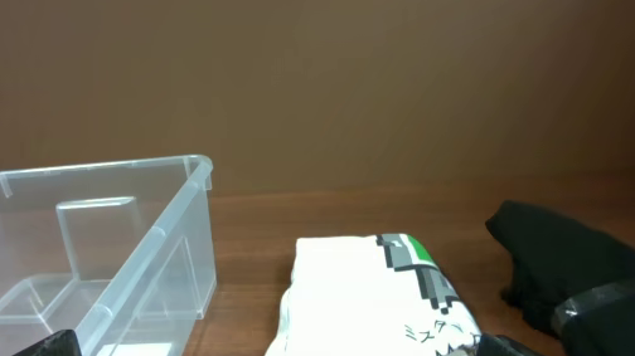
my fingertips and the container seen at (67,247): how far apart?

17.4 in

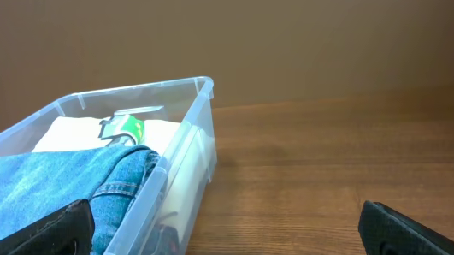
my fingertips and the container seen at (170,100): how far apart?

14.7 in

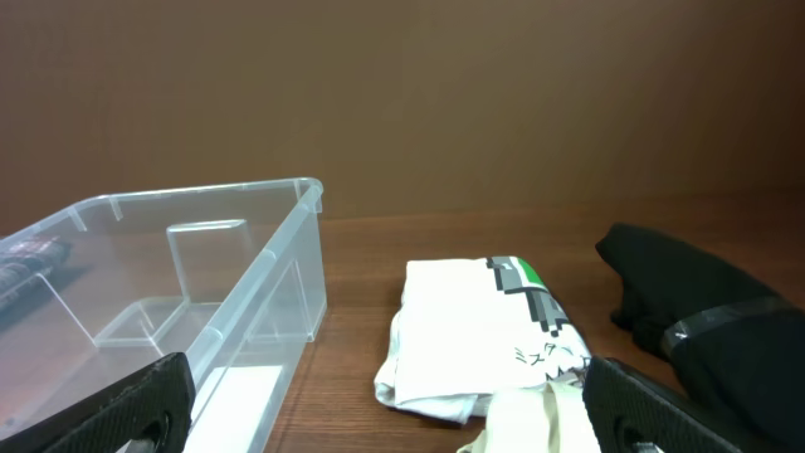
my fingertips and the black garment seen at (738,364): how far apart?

9.9 in

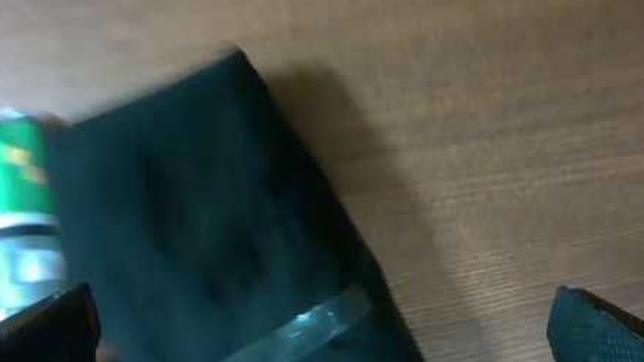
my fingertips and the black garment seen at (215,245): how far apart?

3.4 in

